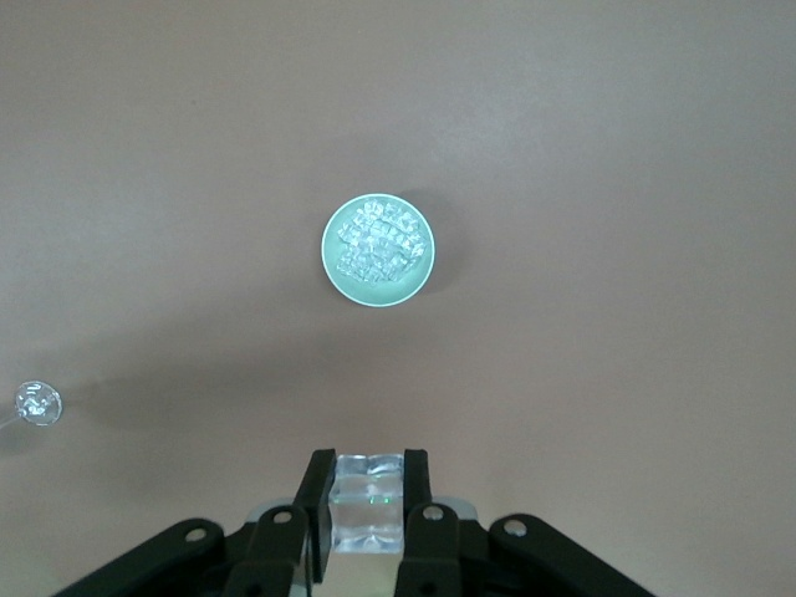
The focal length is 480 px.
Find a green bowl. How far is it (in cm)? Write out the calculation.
Position in the image: (386, 292)
Endpoints: (321, 250), (434, 250)
Size in the image = 434 - 321 = 113 px
True size ≈ 13.7 cm
Depth = focal length × true size / size in the image = 480 × 13.7 / 113 = 58.2 cm
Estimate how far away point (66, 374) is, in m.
0.692
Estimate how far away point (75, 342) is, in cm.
68.0
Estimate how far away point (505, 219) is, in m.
0.604
